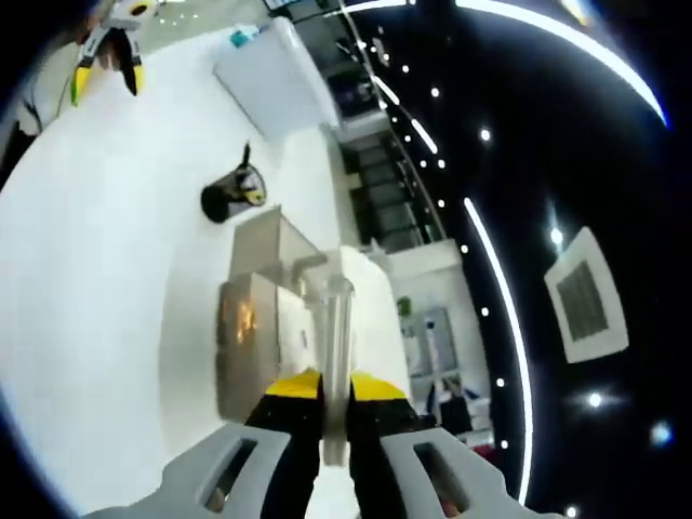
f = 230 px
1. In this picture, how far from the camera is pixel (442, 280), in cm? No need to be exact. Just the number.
509
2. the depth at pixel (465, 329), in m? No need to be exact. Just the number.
4.49
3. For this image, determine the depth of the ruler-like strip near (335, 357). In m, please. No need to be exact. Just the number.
0.09
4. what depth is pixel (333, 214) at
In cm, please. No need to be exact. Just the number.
127
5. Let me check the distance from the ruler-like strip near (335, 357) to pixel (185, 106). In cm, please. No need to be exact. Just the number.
54
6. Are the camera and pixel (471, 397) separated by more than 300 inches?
No.
